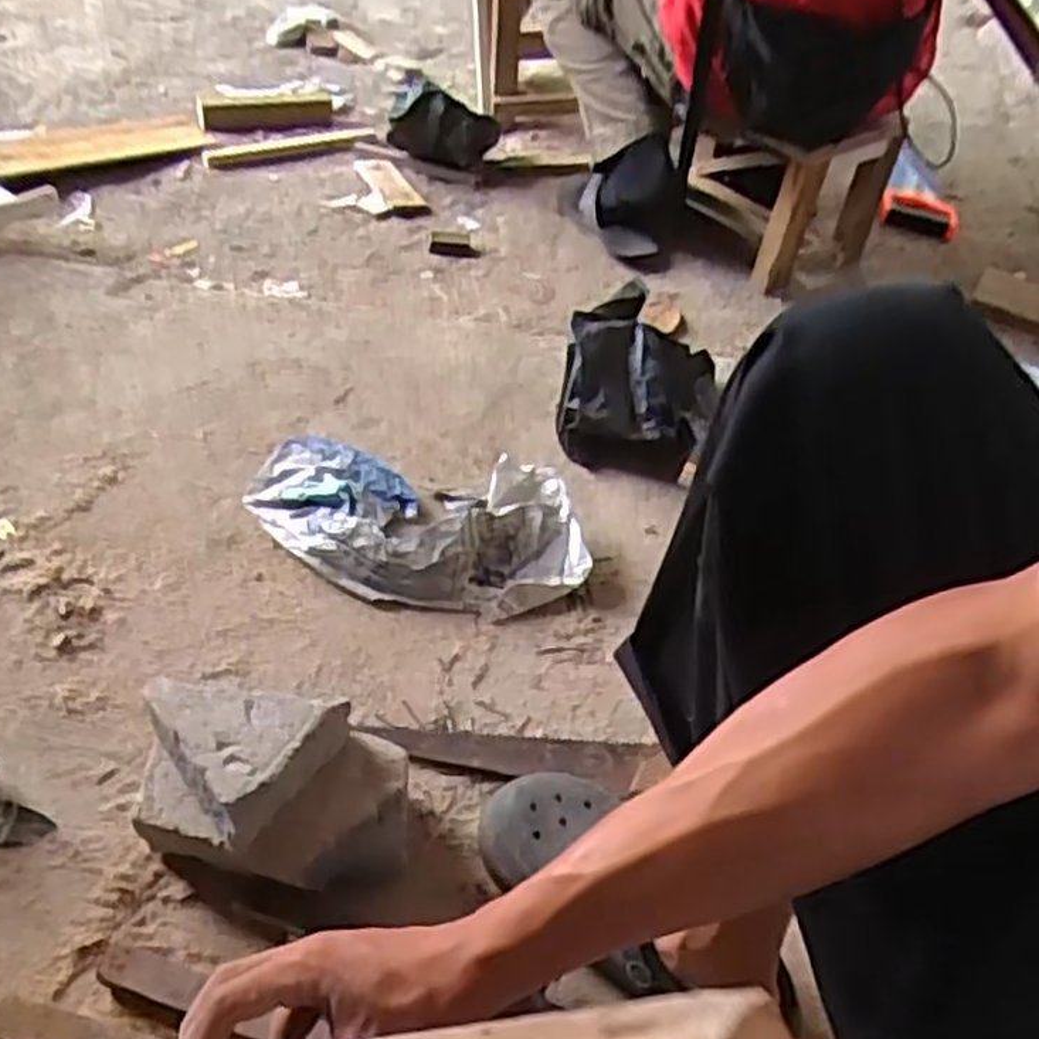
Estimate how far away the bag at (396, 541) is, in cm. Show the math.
Endpoints: (245, 509), (586, 544)
Real span ≈ 35.7 cm
Apparent span = √((586 - 245)² + (544 - 509)²) = 343 px
Focal length ≈ 970 px
Distance from the camera = focal length · real span / apparent span = 970 · 35.7 / 343 = 101.0 cm
